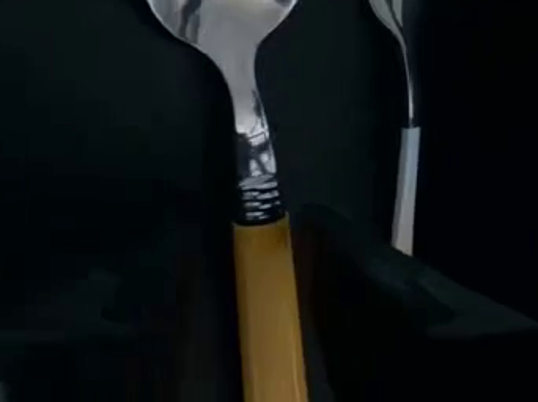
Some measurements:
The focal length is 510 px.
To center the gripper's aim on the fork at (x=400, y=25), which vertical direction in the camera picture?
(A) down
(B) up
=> (B) up
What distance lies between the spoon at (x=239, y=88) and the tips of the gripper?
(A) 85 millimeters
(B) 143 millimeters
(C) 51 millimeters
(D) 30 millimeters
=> (D) 30 millimeters
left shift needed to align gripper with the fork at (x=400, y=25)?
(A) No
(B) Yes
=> (A) No
